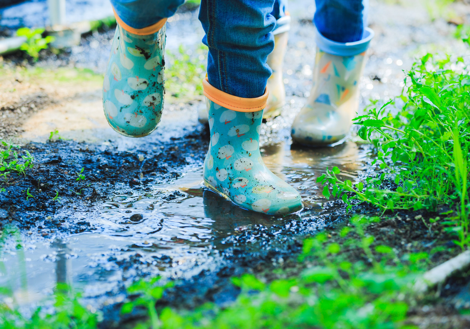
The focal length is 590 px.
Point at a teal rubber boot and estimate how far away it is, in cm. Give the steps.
Position in the image: (243, 164)
Edge pixels: (207, 99), (274, 213)
Size in pixels = sqrt((274 - 207)**2 + (213 - 99)**2) = 132 px
Physical size ~ 19.4 cm
Distance = focal length * physical size / size in pixels = 590 * 19.4 / 132 = 86.7 cm
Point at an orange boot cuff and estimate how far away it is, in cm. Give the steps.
Position in the image: (234, 99)
Edge pixels: (204, 92), (265, 107)
Size in pixels = sqrt((265 - 204)**2 + (107 - 92)**2) = 63 px
Physical size ~ 8.9 cm
Distance = focal length * physical size / size in pixels = 590 * 8.9 / 63 = 83.3 cm
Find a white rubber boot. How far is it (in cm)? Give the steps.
Position in the image: (332, 92)
Edge pixels: (312, 145), (366, 28)
Size in pixels = sqrt((366 - 312)**2 + (145 - 28)**2) = 129 px
Physical size ~ 23.1 cm
Distance = focal length * physical size / size in pixels = 590 * 23.1 / 129 = 105.7 cm
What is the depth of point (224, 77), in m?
0.815
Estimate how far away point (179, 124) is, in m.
1.120
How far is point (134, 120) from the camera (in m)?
0.863
